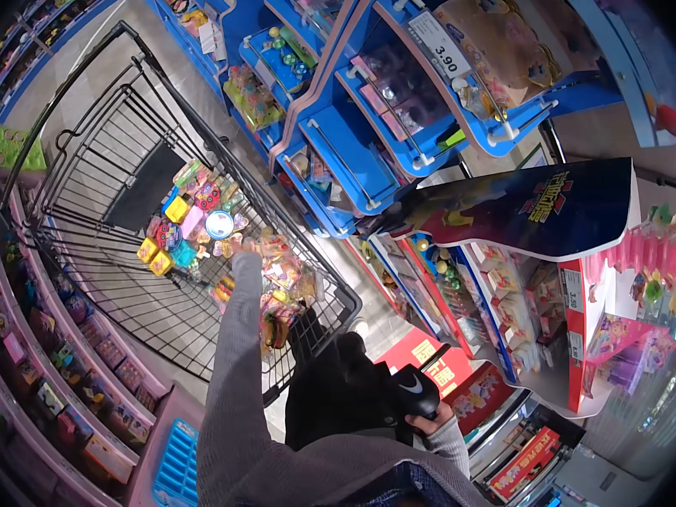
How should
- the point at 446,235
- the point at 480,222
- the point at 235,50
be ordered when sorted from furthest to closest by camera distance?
the point at 235,50, the point at 446,235, the point at 480,222

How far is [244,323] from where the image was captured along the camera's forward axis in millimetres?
429

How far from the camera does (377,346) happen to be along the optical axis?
1.454 metres

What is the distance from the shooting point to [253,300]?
0.513m

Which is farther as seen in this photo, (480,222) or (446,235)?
(446,235)

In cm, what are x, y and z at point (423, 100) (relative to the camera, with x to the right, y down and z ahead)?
(16.0, -28.3, 40.3)

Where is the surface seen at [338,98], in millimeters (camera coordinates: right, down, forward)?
(4, -394, 577)

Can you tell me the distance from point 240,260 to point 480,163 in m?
1.543

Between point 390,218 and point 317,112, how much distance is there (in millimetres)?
404

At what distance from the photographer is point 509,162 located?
1437 millimetres

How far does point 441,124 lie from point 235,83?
0.648 m

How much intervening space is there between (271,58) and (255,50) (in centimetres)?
6.1

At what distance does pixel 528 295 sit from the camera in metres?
0.482

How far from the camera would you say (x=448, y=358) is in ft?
5.216

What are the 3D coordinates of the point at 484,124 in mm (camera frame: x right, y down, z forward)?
(195, -171, 274)

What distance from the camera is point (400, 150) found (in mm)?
462

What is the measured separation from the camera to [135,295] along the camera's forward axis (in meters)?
0.492

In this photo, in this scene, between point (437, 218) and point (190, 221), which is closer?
point (437, 218)

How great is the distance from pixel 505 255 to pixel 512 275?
0.061 meters

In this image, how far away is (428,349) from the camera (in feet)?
5.112

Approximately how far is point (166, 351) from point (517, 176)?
0.860 meters

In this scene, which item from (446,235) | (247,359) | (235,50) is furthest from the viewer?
(235,50)
